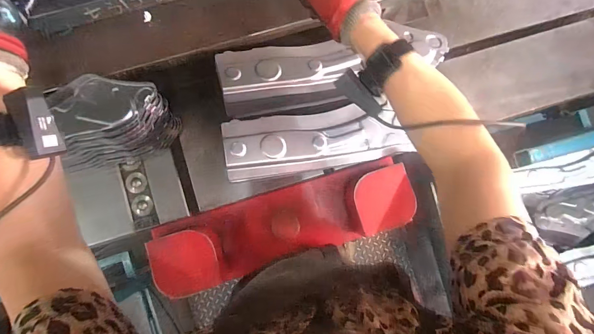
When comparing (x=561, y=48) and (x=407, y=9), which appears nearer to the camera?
(x=407, y=9)

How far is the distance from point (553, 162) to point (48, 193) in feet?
4.15

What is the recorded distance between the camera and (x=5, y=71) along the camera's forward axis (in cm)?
34.3

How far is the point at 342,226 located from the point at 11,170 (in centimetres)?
53.7

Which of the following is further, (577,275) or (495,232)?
(577,275)

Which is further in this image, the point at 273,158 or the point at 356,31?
the point at 273,158

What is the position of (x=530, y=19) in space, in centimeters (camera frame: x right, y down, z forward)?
(54.7, -34.6, 74.4)

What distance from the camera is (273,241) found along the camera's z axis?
66.0 cm

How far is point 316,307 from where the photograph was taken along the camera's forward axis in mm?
315

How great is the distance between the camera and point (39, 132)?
1.052ft

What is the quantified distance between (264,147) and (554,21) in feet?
2.49

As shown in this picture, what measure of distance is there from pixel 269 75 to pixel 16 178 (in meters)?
0.36

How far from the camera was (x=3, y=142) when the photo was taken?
324mm

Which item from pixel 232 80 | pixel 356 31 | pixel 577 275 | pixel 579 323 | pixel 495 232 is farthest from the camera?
pixel 577 275

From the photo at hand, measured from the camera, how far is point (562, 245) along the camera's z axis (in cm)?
99.6

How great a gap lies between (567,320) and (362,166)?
525mm

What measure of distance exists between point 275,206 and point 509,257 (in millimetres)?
476

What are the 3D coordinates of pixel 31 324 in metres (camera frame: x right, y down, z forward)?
(-0.213, 0.126, 0.255)

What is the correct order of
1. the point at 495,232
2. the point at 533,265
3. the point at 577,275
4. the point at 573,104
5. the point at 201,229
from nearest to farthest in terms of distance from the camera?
the point at 533,265 < the point at 495,232 < the point at 201,229 < the point at 573,104 < the point at 577,275

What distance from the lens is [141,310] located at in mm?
1004

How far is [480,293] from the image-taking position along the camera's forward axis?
252 millimetres

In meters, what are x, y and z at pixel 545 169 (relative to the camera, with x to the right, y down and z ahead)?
(0.791, 0.006, 1.009)

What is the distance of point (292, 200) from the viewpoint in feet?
2.25
